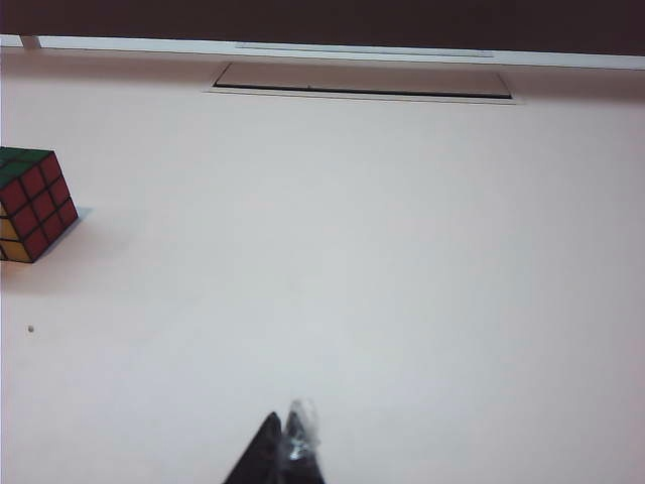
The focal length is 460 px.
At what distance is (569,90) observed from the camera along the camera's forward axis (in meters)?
0.593

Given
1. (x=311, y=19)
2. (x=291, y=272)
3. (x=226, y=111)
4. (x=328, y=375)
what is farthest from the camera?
(x=311, y=19)

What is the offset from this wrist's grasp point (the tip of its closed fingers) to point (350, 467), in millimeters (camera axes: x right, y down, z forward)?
(19, 66, 113)

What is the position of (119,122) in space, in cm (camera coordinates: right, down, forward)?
(-22.4, -12.7, 49.4)

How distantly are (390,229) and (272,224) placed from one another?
3.59 inches

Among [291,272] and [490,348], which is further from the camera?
[291,272]

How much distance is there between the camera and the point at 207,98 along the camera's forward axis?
0.552 metres

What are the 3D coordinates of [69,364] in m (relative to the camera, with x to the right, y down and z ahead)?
(-0.141, 0.067, 0.251)

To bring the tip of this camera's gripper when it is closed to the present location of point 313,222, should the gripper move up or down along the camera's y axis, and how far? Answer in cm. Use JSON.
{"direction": "up", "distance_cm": 5.2}

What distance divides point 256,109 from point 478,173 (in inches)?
10.31

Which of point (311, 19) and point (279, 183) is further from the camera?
point (311, 19)

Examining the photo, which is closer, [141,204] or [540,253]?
[540,253]

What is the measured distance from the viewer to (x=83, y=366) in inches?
9.83

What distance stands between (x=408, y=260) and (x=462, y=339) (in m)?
0.073

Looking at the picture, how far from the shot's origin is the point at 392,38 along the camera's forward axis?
0.642 meters

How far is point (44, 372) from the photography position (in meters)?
0.246

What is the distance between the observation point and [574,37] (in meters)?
0.626

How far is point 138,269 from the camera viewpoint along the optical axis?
12.29 inches

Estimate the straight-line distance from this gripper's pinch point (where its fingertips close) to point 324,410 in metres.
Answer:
0.144

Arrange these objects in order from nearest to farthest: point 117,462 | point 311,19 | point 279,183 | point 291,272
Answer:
point 117,462
point 291,272
point 279,183
point 311,19

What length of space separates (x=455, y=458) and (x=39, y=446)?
0.634 feet

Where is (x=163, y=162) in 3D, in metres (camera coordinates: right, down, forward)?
(-0.153, -0.072, 0.428)

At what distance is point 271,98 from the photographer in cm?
55.5

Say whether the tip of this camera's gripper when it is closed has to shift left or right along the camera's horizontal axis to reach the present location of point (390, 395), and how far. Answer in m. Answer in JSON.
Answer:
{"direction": "right", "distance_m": 0.041}

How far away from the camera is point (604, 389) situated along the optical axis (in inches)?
9.56

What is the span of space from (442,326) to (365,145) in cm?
24.0

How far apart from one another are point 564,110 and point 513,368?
402mm
